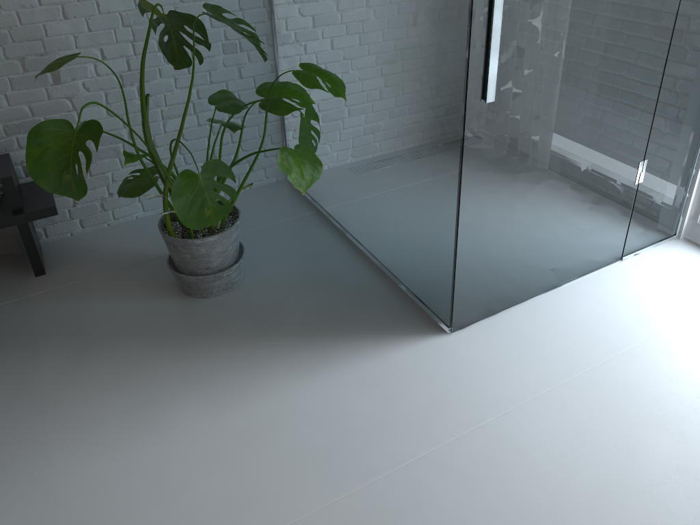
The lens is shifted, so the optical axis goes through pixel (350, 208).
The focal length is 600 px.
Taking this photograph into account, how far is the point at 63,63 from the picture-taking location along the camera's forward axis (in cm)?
184

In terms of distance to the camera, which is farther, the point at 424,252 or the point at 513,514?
the point at 424,252

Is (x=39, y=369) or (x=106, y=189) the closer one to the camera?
(x=39, y=369)

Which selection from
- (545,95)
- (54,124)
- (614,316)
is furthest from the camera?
(614,316)

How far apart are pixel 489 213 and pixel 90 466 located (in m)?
1.37

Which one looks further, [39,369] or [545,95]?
[39,369]

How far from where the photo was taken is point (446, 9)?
5.35 ft

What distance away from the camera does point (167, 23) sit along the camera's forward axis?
84.1 inches

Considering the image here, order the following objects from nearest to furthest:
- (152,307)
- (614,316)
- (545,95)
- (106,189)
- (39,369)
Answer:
(545,95) → (39,369) → (614,316) → (152,307) → (106,189)

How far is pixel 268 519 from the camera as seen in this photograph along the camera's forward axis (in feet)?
4.96

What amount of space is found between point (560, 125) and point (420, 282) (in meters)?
0.72

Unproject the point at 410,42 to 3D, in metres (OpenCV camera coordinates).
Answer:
(0.18, -0.50, 1.83)

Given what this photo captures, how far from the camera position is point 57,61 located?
73.2 inches

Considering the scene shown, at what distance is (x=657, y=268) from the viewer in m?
2.37

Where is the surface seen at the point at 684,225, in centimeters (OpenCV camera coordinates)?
(139, 7, 251)

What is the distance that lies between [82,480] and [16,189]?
1171 millimetres

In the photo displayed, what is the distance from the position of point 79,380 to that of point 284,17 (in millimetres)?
1655

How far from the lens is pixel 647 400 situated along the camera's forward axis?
1.80 metres

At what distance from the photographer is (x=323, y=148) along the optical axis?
8.64 feet

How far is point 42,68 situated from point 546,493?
231 cm

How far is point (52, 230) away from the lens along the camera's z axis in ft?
8.79

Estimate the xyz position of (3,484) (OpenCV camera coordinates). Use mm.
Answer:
(-932, 742, 1626)

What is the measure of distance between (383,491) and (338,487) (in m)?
0.12
